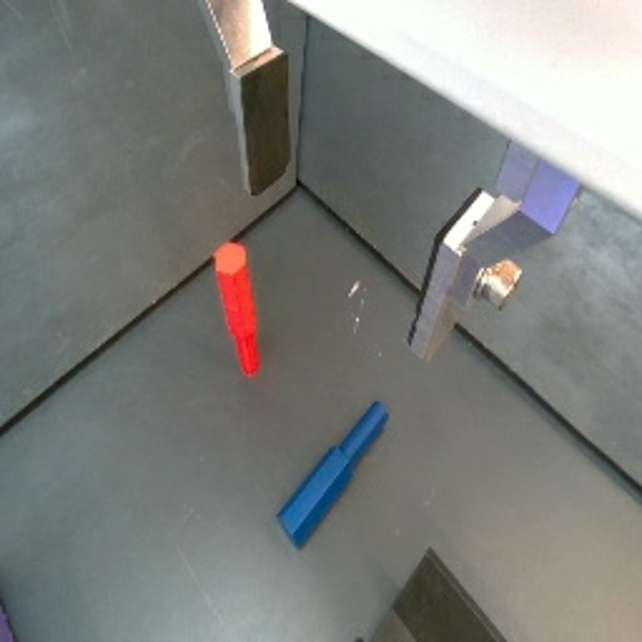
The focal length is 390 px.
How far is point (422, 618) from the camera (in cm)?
23.7
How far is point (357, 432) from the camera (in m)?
0.29
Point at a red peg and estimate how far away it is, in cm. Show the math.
Location: (239, 312)
Endpoints: (227, 241), (249, 375)
Apparent size = √((249 - 227)² + (375 - 241)²) = 136 px
True size ≈ 10.0 cm
Depth = focal length · true size / apparent size = 390 · 10.0 / 136 = 28.7 cm
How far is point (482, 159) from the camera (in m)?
0.34
